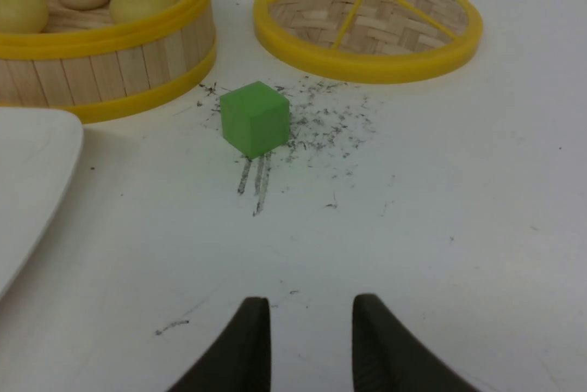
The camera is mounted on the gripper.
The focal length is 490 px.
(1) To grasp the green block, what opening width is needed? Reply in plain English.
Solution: Probably around 5.1 cm.
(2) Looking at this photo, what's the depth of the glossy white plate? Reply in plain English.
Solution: It's about 33.0 cm away.
